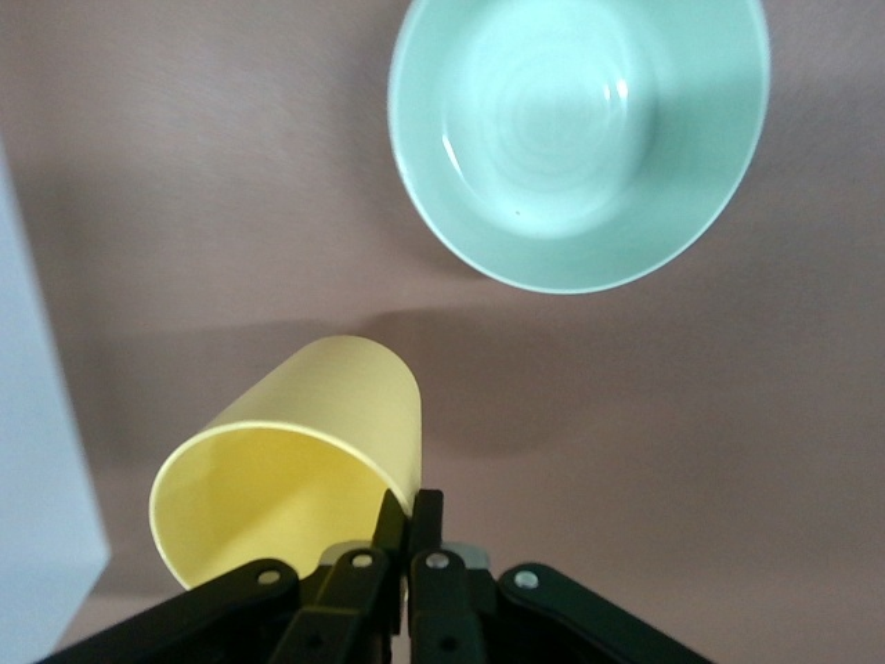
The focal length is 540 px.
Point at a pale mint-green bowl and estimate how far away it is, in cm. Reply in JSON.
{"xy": [573, 137], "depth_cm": 21.3}
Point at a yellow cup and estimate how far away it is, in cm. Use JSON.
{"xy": [286, 476], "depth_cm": 20.2}
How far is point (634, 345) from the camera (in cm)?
24.6
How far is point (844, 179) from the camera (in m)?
0.220
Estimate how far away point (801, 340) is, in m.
0.245
